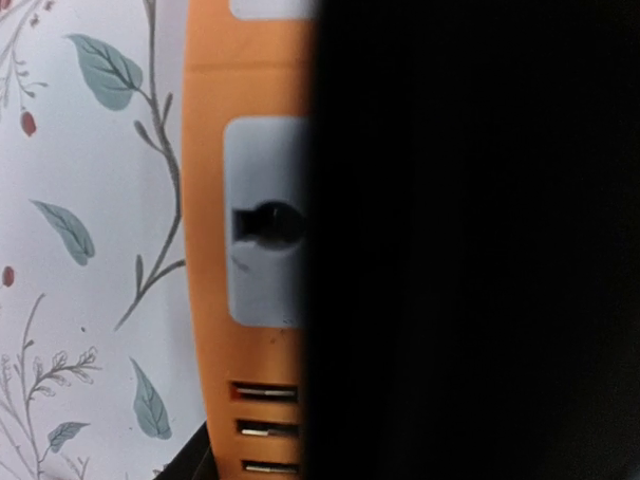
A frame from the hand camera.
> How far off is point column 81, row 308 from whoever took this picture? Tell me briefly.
Roughly 90 mm from the viewpoint.
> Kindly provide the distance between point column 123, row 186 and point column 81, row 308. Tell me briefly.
Roughly 40 mm in a straight line.
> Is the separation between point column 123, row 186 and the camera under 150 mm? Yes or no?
Yes
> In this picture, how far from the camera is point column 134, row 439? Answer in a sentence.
I'd estimate 101 mm.
